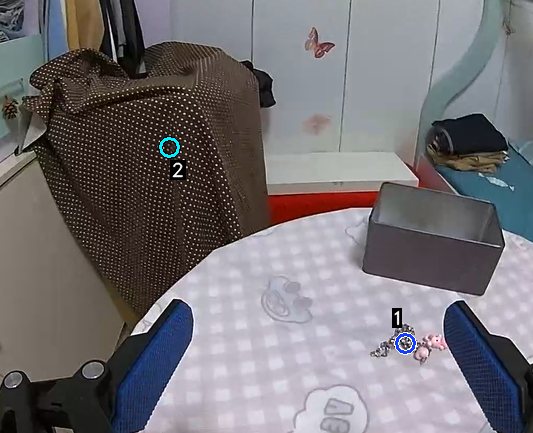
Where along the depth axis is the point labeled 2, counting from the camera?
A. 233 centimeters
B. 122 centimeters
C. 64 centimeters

C.

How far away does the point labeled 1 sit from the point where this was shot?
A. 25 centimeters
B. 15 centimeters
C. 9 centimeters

A.

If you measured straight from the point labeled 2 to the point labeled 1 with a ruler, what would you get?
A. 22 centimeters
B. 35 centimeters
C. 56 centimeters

C.

